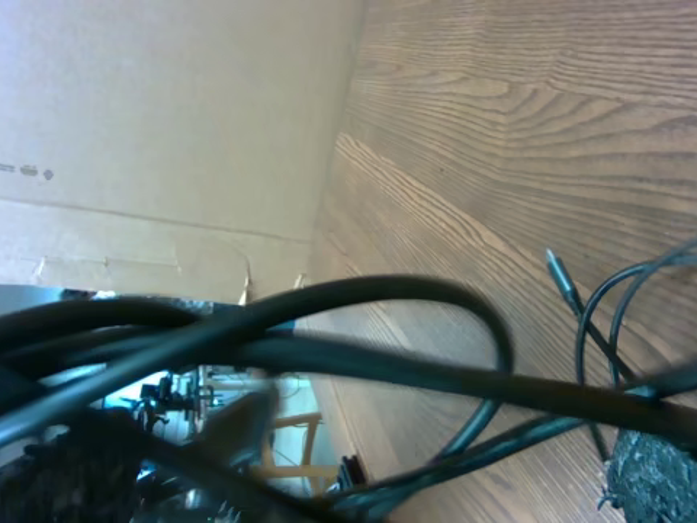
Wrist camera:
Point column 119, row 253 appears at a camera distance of 33.2 inches.
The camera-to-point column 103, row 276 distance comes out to 33.6 inches.
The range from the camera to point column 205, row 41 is 29.9 inches.
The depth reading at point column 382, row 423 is 22.5 inches.
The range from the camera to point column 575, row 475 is 11.7 inches.
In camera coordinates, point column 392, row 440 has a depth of 21.3 inches.
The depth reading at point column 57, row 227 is 31.6 inches.
